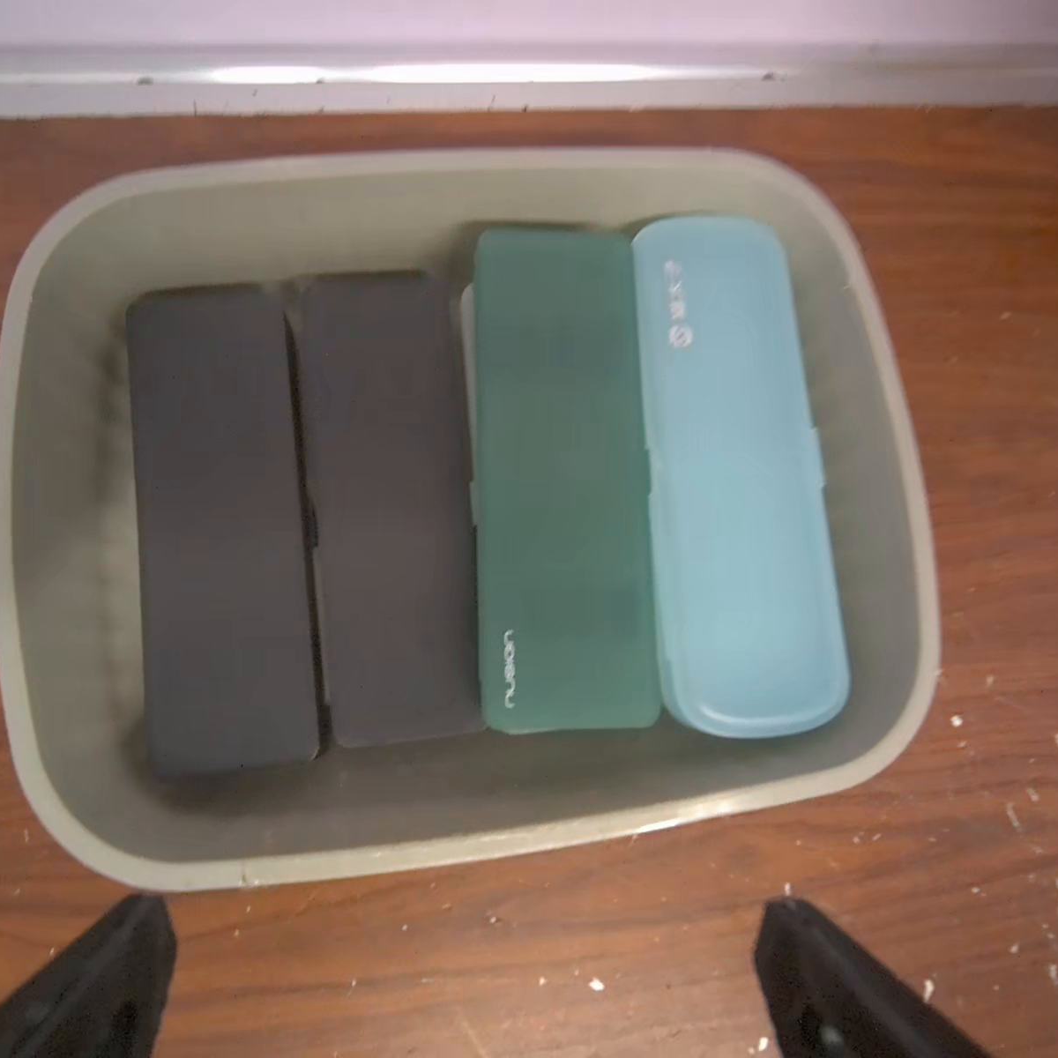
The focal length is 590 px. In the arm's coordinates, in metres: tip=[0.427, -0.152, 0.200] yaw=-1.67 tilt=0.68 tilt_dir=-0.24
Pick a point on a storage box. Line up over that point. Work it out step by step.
Storage box: at (483, 795)
Where the gripper would land: (416, 760)
Offset right in the image ≈ 0.027 m
Offset up in the image ≈ -0.010 m
Image right, in the arm's axes = (cos(yaw), sin(yaw)) = (cos(-1.67), sin(-1.67)) = (-0.099, -0.995)
Image up, in the arm's axes = (-sin(yaw), cos(yaw)) = (0.995, -0.099)
Move = offset right · image right + offset up · image up = 0.027 · (-0.099, -0.995) + (-0.010) · (0.995, -0.099) = (-0.013, -0.026) m
Goal = tip + move = (0.427, -0.152) + (-0.013, -0.026) = (0.414, -0.178) m
Length of the move = √((-0.013)² + (-0.026)²) = 0.029 m
Lined up to begin with (within 0.02 m)? 0.029 ≥ 0.02, so no
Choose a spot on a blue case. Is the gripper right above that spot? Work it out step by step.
Blue case: at (748, 589)
Where the gripper would land: (416, 760)
Offset right in the image ≈ 0.138 m
Offset up in the image ≈ 0.069 m
Image right, in the arm's axes = (cos(yaw), sin(yaw)) = (cos(-1.67), sin(-1.67)) = (-0.099, -0.995)
Image up, in the arm's axes = (-sin(yaw), cos(yaw)) = (0.995, -0.099)
Move = offset right · image right + offset up · image up = 0.138 · (-0.099, -0.995) + 0.069 · (0.995, -0.099) = (0.055, -0.144) m
Goal = tip + move = (0.427, -0.152) + (0.055, -0.144) = (0.482, -0.296) m
Length of the move = √(0.055² + (-0.144)²) = 0.154 m
Lined up (within 0.02 m)? 0.154 ≥ 0.02, so no
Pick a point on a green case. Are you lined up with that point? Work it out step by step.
Green case: at (560, 413)
Where the gripper would land: (416, 760)
Offset right in the image ≈ 0.057 m
Offset up in the image ≈ 0.137 m
Image right, in the arm's axes = (cos(yaw), sin(yaw)) = (cos(-1.67), sin(-1.67)) = (-0.099, -0.995)
Image up, in the arm's axes = (-sin(yaw), cos(yaw)) = (0.995, -0.099)
Move = offset right · image right + offset up · image up = 0.057 · (-0.099, -0.995) + 0.137 · (0.995, -0.099) = (0.131, -0.070) m
Goal = tip + move = (0.427, -0.152) + (0.131, -0.070) = (0.558, -0.222) m
Length of the move = √(0.131² + (-0.070)²) = 0.149 m
Lined up (within 0.02 m)? 0.149 ≥ 0.02, so no
